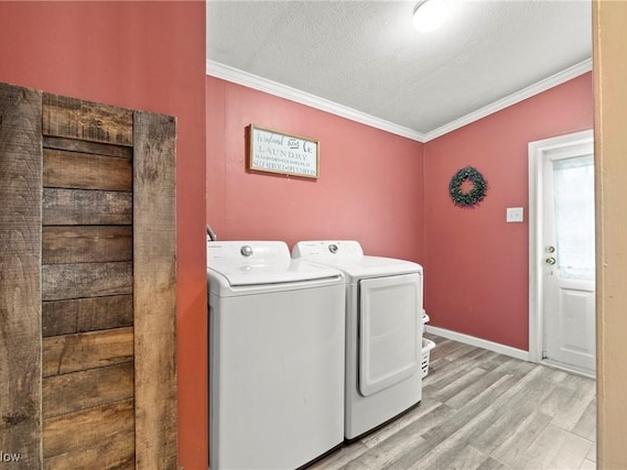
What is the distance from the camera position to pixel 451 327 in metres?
3.22

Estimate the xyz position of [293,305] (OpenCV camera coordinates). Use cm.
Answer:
(-9, 32, 138)

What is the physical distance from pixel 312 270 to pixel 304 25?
138 centimetres

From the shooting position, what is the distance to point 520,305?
2711 millimetres

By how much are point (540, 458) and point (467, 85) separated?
2.52 meters

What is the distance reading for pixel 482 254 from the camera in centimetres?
298

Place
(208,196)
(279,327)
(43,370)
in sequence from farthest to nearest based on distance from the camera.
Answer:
(208,196), (279,327), (43,370)

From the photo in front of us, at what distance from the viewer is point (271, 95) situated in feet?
7.61

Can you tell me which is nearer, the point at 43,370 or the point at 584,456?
the point at 43,370

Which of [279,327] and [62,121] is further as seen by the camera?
[279,327]

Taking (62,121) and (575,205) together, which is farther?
(575,205)

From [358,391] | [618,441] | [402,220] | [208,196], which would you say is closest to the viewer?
[618,441]

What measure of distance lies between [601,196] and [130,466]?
1.46 metres

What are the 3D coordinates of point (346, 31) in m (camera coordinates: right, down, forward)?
(0.19, -1.20, 1.80)

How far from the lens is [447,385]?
2254mm

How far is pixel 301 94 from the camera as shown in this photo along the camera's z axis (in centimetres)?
244

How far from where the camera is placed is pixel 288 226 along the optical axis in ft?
7.92

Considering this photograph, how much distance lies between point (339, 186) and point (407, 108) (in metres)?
0.96

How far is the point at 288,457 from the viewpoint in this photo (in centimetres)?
140

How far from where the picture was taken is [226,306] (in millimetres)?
1216

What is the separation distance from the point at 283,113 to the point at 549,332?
288 cm

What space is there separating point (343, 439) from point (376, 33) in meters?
2.30

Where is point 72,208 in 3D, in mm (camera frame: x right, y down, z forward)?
(-746, -82, 944)
